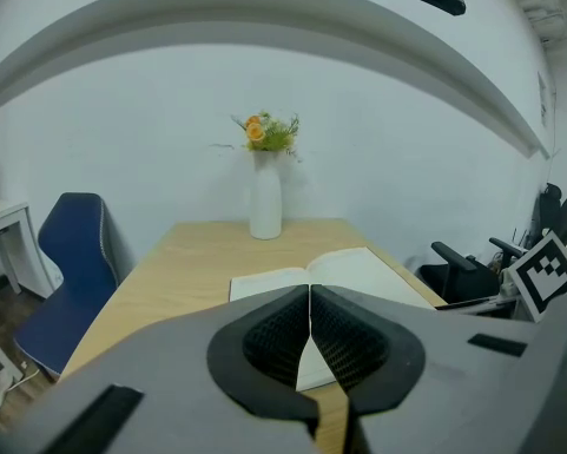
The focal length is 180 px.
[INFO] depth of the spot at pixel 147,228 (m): 0.600
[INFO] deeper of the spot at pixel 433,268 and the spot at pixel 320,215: spot at pixel 433,268
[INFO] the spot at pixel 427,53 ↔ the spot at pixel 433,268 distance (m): 1.115
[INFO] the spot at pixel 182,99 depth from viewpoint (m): 0.449
